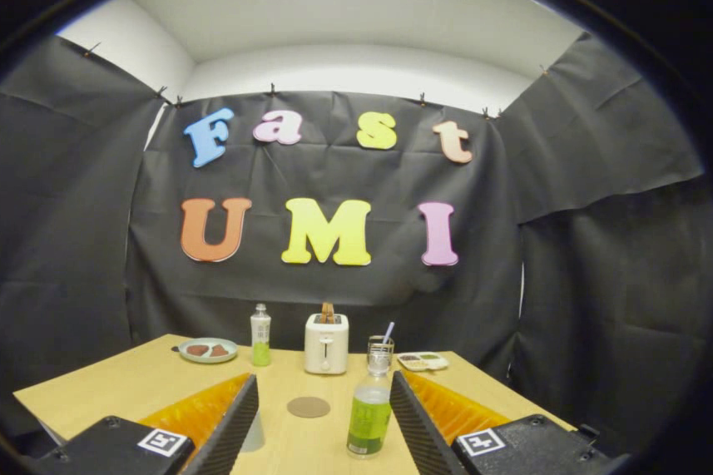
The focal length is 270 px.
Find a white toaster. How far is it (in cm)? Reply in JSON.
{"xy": [325, 333], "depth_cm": 72.3}
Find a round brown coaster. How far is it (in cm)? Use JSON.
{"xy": [307, 407], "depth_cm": 51.7}
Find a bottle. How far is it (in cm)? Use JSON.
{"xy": [259, 319], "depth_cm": 76.7}
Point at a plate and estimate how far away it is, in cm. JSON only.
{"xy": [207, 342], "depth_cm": 85.9}
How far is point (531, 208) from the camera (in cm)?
93.1
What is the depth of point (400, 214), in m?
1.073
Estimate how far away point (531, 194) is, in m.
0.918
